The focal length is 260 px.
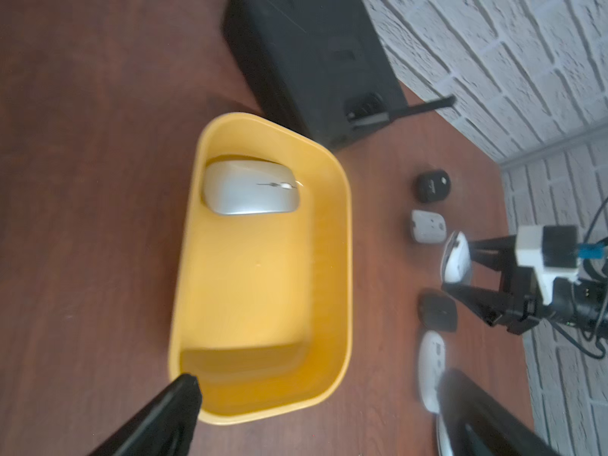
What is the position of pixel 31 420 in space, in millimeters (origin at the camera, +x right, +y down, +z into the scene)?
(-187, 124, 187)

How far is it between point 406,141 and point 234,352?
0.47m

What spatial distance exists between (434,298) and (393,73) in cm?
36.6

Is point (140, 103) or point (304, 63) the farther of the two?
point (304, 63)

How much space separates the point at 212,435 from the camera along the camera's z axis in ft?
0.78

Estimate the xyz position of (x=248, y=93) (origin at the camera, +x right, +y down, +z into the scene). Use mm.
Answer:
(-67, -157, 329)

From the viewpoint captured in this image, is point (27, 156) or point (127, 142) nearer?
point (27, 156)

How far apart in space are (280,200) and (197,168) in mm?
99

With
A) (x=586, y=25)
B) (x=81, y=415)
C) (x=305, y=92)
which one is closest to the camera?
(x=81, y=415)

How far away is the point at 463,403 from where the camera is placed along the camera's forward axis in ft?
0.24

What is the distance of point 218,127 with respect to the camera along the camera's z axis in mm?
227

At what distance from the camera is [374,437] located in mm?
331

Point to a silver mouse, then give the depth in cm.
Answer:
(251,187), 27.2 cm

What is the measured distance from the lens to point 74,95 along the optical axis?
238mm

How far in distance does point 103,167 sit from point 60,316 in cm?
11.7

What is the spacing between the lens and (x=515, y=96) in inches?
22.71

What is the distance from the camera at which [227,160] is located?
27.6cm

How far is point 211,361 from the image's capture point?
0.24 meters
